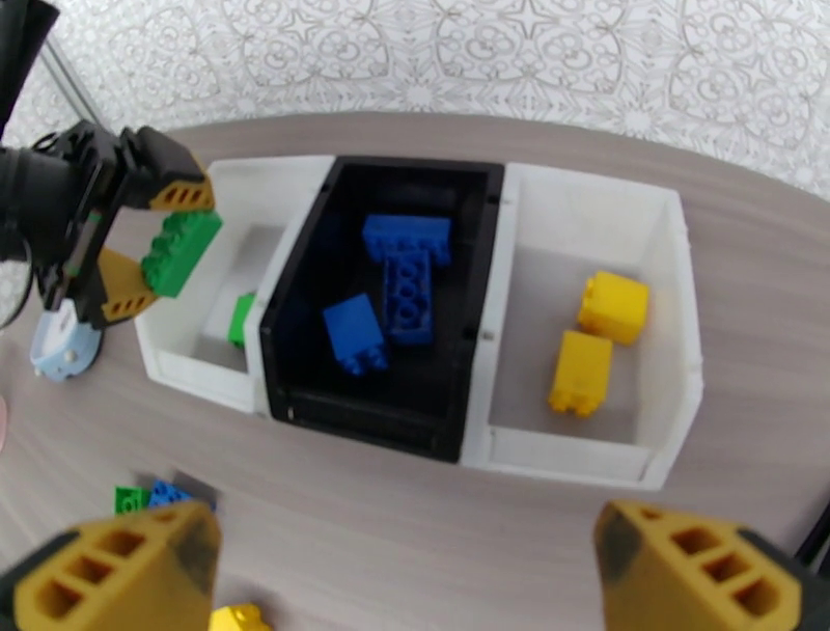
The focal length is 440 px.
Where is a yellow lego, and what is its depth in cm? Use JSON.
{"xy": [615, 301], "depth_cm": 25.5}
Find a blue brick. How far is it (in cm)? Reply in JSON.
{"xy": [353, 327], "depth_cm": 27.5}
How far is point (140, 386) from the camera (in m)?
0.322
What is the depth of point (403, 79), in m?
0.425
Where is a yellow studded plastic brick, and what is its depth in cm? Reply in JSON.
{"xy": [240, 616], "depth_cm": 19.9}
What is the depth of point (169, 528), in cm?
7.0
